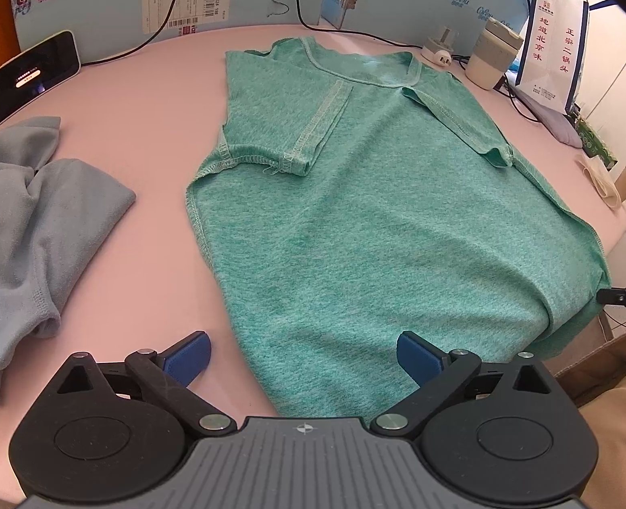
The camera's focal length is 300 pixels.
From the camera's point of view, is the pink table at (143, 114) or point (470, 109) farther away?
point (470, 109)
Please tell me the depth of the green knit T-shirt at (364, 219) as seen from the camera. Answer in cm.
21.3 centimetres
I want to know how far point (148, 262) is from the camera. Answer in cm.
16.5 centimetres
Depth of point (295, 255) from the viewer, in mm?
184 millimetres
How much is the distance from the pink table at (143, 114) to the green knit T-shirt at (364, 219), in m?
0.223 metres
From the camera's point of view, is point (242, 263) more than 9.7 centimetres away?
yep
